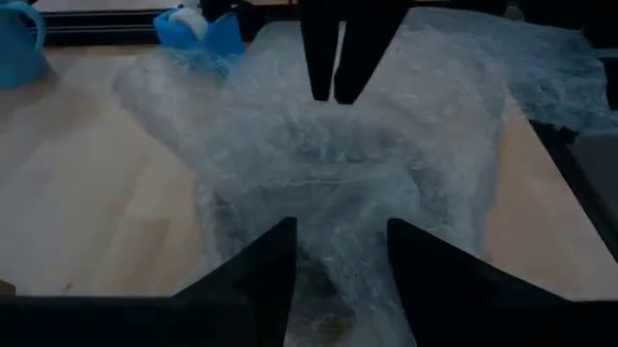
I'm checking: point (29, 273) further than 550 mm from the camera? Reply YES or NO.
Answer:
NO
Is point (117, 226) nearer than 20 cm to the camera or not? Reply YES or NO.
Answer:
NO
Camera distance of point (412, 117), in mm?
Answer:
300 mm
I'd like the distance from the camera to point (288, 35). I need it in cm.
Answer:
39 cm
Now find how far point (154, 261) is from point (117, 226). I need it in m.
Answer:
0.05 m
